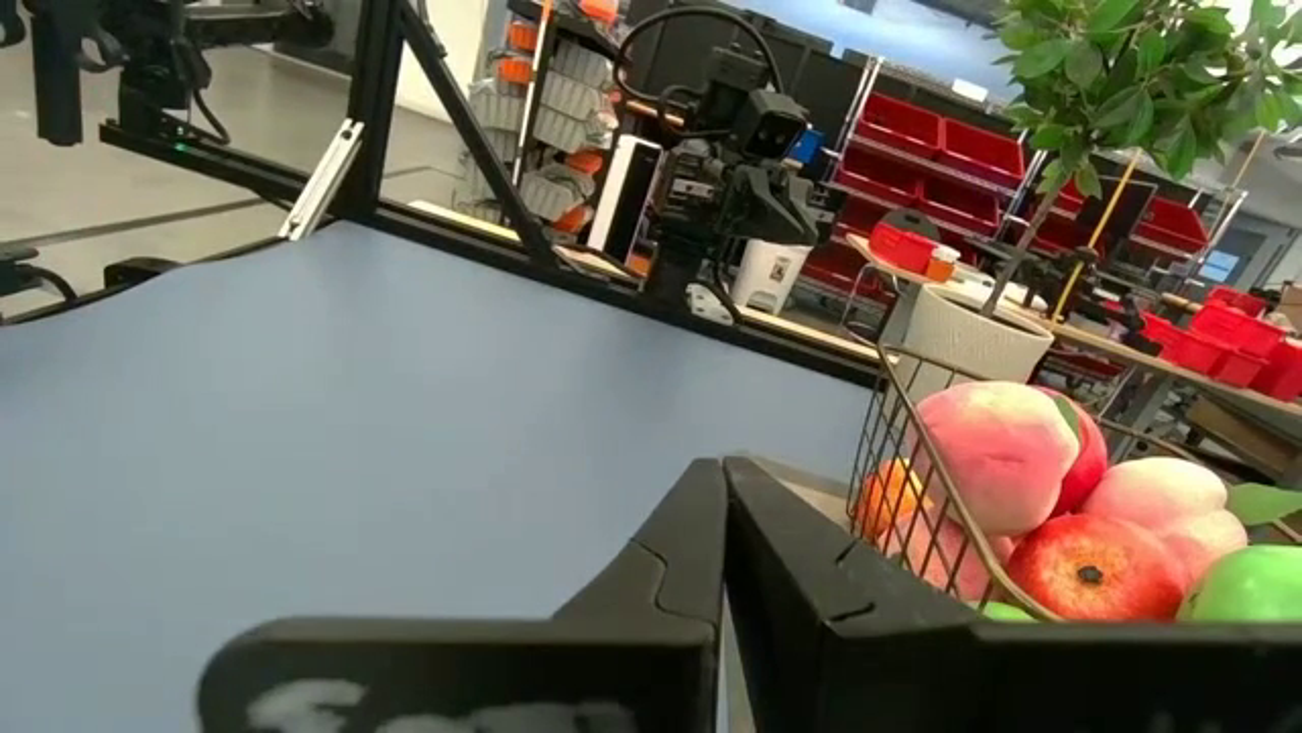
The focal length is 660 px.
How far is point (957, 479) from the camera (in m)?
0.305
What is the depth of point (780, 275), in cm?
395.5
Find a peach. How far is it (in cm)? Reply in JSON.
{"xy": [1001, 434], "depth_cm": 29.9}
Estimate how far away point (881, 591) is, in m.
0.062
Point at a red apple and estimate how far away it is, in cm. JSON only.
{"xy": [1091, 567], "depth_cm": 28.4}
